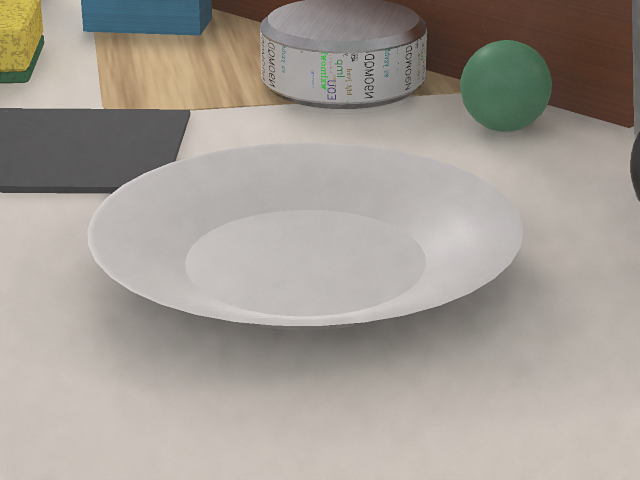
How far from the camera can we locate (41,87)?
0.74 meters

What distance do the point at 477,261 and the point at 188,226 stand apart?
120mm

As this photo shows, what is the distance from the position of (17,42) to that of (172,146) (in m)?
0.13

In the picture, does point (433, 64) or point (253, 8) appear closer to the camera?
point (433, 64)

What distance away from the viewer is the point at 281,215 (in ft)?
1.92

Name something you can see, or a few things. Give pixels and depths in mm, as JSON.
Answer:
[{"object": "ball", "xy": [506, 85], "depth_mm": 653}, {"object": "can", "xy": [343, 53], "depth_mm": 690}]

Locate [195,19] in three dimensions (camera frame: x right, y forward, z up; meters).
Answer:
(-0.071, 0.814, 0.125)

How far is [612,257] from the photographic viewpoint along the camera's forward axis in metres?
0.56

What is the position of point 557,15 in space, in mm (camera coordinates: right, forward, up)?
(115, 690, 108)

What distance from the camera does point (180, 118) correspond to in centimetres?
68.9

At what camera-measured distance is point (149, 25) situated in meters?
0.82

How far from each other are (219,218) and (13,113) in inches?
6.65

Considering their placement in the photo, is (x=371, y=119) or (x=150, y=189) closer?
(x=150, y=189)

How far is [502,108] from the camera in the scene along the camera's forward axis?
2.156ft

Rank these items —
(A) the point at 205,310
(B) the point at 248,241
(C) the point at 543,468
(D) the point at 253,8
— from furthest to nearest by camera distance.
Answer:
(D) the point at 253,8 > (B) the point at 248,241 > (A) the point at 205,310 > (C) the point at 543,468

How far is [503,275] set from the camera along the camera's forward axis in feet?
1.78

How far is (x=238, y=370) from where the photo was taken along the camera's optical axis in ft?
1.58

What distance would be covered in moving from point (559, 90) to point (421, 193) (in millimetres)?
153
